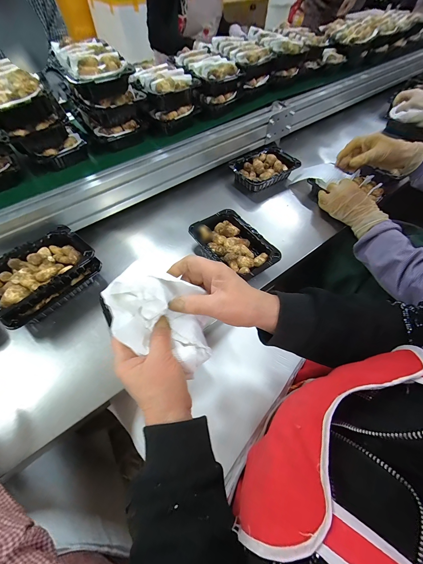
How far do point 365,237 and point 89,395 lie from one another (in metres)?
0.608

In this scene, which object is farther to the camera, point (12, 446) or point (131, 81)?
point (131, 81)

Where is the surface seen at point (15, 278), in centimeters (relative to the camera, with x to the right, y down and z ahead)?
(-34.1, -0.5, 41.9)

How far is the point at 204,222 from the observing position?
570mm

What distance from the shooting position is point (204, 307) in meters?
0.274

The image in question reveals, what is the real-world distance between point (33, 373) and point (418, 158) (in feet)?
2.999

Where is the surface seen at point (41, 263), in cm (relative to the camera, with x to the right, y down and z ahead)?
(-31.5, -3.5, 44.7)

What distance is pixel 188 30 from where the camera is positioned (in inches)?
45.38

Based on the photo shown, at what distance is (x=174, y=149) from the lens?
56.9cm

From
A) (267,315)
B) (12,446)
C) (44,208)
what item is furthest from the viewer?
(44,208)

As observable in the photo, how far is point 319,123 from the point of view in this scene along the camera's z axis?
0.871m

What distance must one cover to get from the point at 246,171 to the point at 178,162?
0.204 meters

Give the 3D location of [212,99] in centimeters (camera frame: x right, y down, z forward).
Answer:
(0.2, -45.1, 59.3)

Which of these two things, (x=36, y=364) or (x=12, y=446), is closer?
(x=12, y=446)

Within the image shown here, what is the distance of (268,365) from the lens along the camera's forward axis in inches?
16.83

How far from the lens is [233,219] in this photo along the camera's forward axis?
569 millimetres

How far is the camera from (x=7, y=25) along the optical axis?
0.796 m

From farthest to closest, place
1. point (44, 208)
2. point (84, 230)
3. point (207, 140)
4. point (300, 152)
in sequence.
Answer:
point (300, 152)
point (207, 140)
point (84, 230)
point (44, 208)

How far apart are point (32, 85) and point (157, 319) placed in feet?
1.475

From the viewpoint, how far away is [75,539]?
37.9cm

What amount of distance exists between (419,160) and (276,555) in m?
0.757

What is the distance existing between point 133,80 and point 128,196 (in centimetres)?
26.5

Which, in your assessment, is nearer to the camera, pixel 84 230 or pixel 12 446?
pixel 12 446
